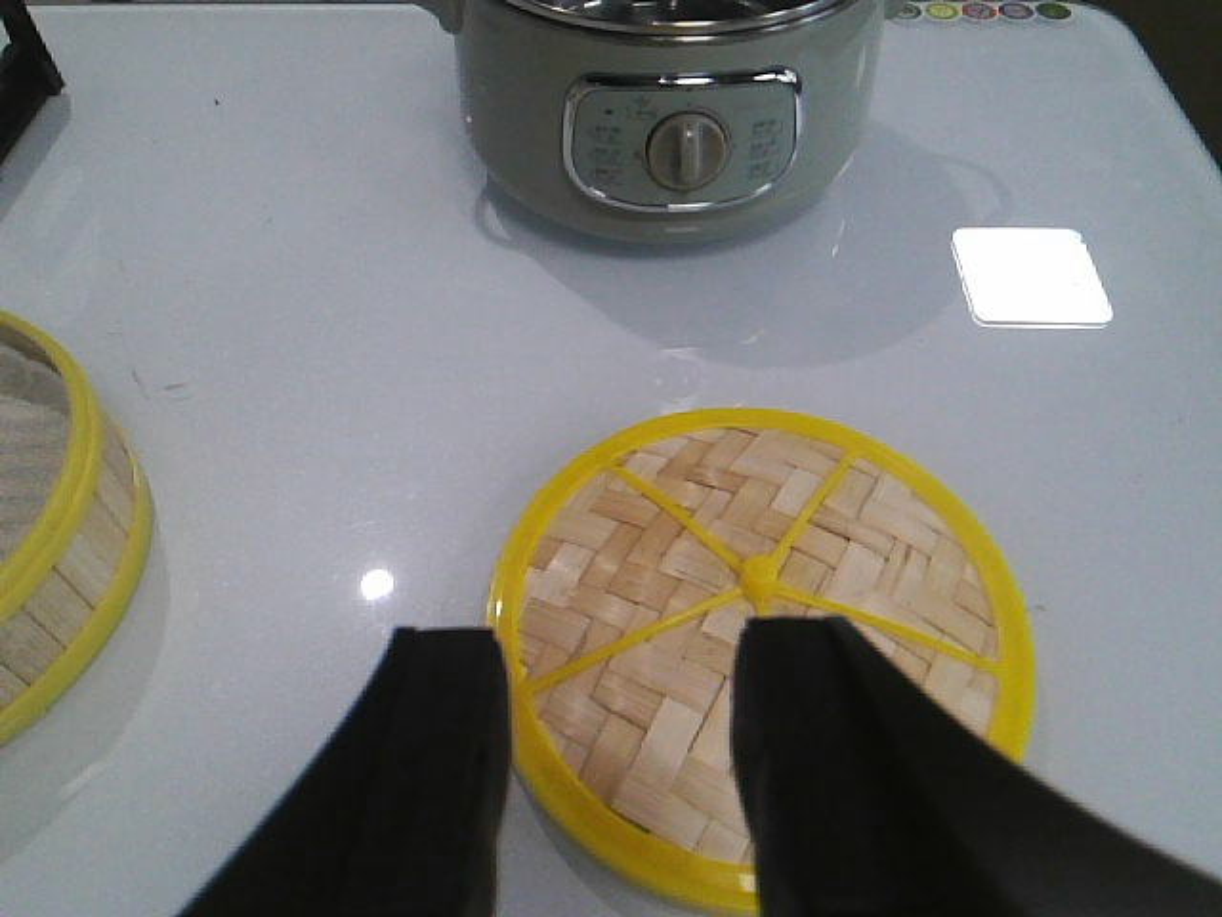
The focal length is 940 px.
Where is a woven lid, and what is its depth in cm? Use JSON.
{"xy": [707, 520], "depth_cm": 39.9}
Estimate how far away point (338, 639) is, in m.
0.404
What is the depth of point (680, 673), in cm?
35.8
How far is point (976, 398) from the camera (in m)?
0.488
